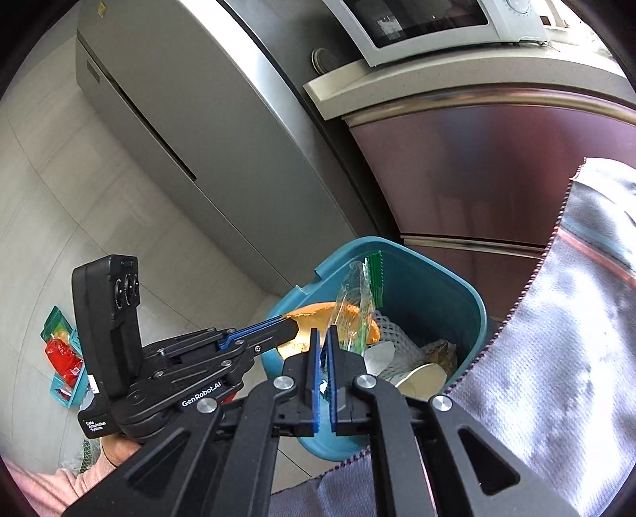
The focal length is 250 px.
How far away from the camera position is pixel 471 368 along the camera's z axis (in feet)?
0.325

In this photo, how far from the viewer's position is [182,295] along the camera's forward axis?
1120 millimetres

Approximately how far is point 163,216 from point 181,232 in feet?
0.425

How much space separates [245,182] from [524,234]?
0.659 m

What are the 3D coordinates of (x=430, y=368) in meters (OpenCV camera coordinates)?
(0.111, 0.093, 0.213)

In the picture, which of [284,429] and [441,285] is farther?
[441,285]

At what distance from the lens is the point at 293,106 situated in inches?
14.66

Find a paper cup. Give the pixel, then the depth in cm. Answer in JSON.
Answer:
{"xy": [421, 378], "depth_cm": 21.5}

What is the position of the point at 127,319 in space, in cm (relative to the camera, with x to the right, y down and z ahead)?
(-11.4, 2.6, 11.0)

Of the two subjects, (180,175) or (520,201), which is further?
(180,175)

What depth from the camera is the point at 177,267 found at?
1.091 m

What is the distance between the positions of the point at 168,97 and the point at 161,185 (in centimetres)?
64.3

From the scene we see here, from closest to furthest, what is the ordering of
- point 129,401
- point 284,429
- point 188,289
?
point 284,429, point 129,401, point 188,289

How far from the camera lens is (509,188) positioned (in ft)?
1.025

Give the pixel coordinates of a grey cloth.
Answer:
(556, 358)

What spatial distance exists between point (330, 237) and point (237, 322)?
0.988 meters

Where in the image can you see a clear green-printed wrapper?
(358, 302)

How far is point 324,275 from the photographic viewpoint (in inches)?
11.55

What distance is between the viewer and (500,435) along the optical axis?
67 millimetres

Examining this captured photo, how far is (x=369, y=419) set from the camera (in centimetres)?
6.8
